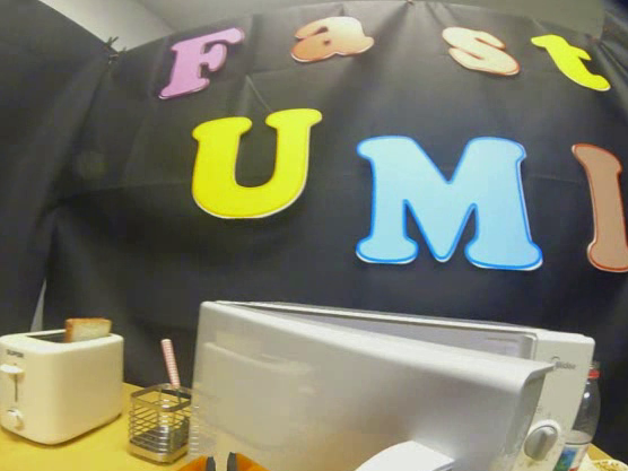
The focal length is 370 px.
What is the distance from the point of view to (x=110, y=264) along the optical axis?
2.615ft

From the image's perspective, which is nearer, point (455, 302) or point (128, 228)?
point (455, 302)

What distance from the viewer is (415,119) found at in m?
0.739

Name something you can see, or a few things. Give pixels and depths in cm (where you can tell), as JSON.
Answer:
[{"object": "glossy white toaster", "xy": [58, 385], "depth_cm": 34.5}, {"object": "small wire-mesh holder", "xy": [160, 422]}, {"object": "white microwave", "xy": [551, 354]}, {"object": "clear bottle", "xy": [585, 418]}, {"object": "round knob", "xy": [542, 441]}, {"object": "microwave door", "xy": [352, 400]}]

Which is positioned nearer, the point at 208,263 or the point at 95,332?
the point at 95,332

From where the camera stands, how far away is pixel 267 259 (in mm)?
715

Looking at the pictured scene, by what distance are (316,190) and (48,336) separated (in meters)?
0.569

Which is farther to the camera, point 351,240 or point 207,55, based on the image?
point 207,55

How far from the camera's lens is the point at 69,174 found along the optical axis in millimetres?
921

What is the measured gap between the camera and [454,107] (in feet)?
2.394

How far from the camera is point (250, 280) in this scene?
0.711 meters

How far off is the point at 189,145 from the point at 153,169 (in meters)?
0.115

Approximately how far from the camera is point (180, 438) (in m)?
0.368

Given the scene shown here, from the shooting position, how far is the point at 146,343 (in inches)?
28.56

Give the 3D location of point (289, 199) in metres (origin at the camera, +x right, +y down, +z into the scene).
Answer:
(-0.045, -0.083, 0.734)

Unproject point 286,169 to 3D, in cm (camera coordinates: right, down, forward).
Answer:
(-5.2, -15.7, 76.0)

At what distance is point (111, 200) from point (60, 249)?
0.222m

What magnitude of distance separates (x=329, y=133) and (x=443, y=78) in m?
0.336
